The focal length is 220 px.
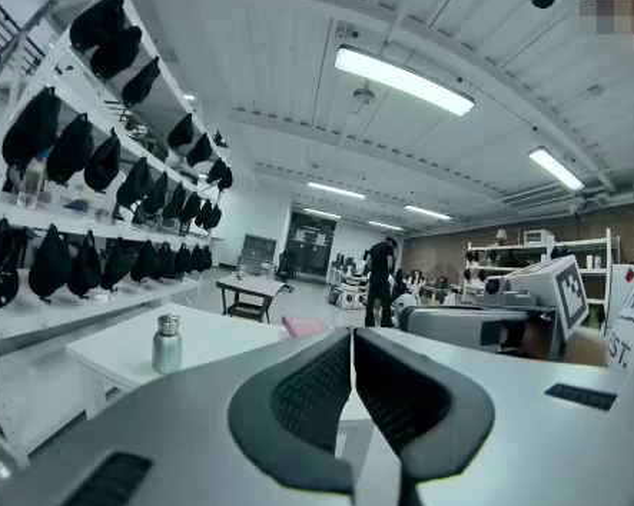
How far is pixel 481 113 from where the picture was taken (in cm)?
156.4

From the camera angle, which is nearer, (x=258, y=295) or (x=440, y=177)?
(x=258, y=295)

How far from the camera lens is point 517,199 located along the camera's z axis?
2915 millimetres

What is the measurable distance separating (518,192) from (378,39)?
3746 millimetres

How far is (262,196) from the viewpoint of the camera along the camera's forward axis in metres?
4.675

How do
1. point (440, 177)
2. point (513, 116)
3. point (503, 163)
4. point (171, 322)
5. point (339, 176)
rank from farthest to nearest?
point (339, 176)
point (440, 177)
point (503, 163)
point (513, 116)
point (171, 322)

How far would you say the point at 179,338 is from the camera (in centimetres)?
49.2

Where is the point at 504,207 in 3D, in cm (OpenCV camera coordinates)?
(386.6, -84.0, 342.1)

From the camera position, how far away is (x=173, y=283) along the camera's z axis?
70.40 inches

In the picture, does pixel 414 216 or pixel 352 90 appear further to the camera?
pixel 414 216

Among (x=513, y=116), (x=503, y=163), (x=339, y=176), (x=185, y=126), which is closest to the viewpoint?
(x=185, y=126)

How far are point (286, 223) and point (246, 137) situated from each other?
1966mm

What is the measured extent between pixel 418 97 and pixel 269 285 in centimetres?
269.1

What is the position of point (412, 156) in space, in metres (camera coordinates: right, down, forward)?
(1.467, -1.486, 2.906)

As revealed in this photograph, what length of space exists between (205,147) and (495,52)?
2.368 metres

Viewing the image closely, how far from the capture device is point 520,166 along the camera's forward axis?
7.083 ft

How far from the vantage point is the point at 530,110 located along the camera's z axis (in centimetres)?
112.7

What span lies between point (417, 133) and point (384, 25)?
1655mm

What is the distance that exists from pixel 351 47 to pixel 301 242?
13.056ft

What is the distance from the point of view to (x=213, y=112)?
246.9 cm

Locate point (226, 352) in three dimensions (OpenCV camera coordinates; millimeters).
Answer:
(-290, 320, 663)

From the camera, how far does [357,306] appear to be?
4.808 meters
